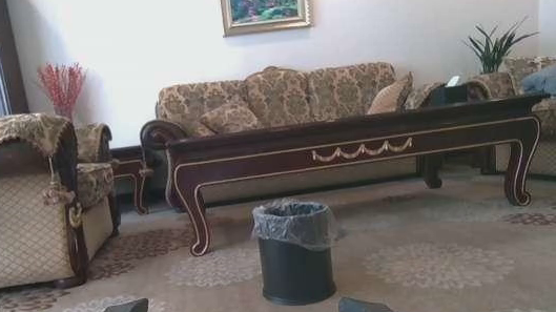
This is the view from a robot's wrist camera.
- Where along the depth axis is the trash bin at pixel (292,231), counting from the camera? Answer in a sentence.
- Looking through the camera, the trash bin at pixel (292,231) is about 1.143 m away.
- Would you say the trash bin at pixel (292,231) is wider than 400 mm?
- No
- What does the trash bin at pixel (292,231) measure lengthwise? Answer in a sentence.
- The estimated length of the trash bin at pixel (292,231) is 0.331 m.
